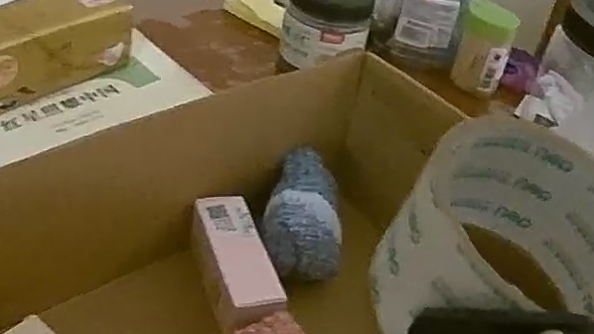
(1) From a fixed spot the same distance from both, which of the blue-grey sock roll or the tissue box at pixel (60, 37) would need more zoom to fill the frame?
Solution: The blue-grey sock roll
(2) With pixel x increasing to the right, is the cardboard box at pixel (75, 235)'s x-coordinate minus the image centre's x negative or positive?
Solution: Negative
